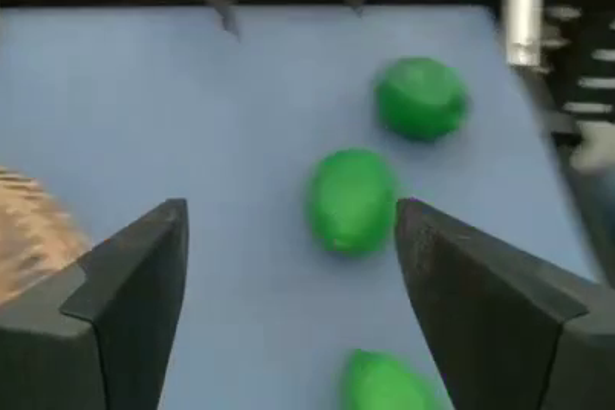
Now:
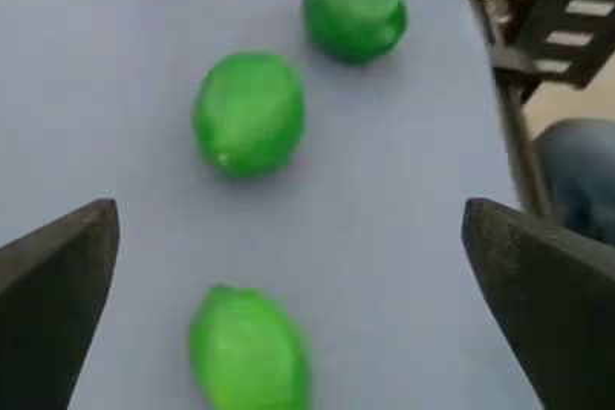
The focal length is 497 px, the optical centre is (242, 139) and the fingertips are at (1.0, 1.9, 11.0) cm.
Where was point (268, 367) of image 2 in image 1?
out of view
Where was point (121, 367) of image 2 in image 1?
out of view
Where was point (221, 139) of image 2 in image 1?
[337, 229]
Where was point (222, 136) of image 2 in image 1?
[338, 227]
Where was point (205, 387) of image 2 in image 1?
out of view
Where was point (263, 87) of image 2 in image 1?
[364, 182]
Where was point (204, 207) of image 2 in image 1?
[323, 281]
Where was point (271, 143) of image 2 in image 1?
[376, 225]
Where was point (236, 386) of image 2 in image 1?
out of view
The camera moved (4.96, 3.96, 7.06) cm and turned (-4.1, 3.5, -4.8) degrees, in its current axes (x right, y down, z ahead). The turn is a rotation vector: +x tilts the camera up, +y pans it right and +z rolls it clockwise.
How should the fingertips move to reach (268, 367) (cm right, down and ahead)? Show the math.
Same point in image 1: out of view, so can't triangulate
Depth ≈ 20.2 cm
Right of the camera = (x - centre x) · depth / focal length = (268 - 242) · 20.2 / 497 = 1.1 cm
Down from the camera = (y - centre y) · depth / focal length = (367 - 139) · 20.2 / 497 = 9.3 cm
Offset = (right, down, depth) - fingertips = (1.1, 9.3, 20.2) - (1.0, 1.9, 11.0) = (0.1, 7.4, 9.2) cm
Would the fingertips close on that exact spot? no
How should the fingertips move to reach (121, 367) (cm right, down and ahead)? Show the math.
Same point in image 1: out of view, so can't triangulate
Depth ≈ 23.9 cm
Right of the camera ≈ -5.9 cm
Down from the camera ≈ 11.1 cm
Offset = (right, down, depth) - fingertips = (-5.9, 11.1, 23.9) - (1.0, 1.9, 11.0) = (-6.9, 9.2, 12.9) cm
Would the fingertips close on that exact spot? no
